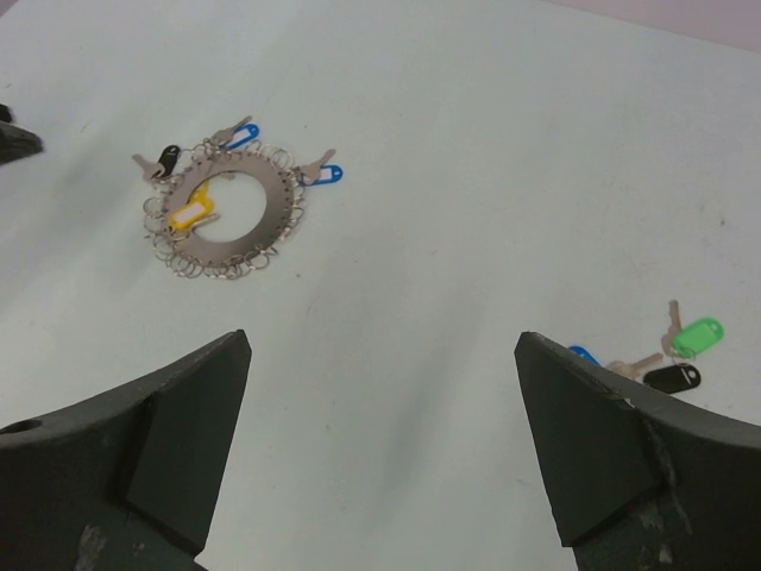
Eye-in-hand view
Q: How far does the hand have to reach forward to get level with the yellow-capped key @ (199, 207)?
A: The yellow-capped key @ (199, 207) is 29.2cm ahead.
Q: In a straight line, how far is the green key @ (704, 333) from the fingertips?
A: About 37.6cm.
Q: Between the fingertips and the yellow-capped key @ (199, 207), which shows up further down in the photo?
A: In the photo, the fingertips appear further down.
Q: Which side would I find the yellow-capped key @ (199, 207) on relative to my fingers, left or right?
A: My answer: left.
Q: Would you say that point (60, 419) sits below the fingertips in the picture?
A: Yes.
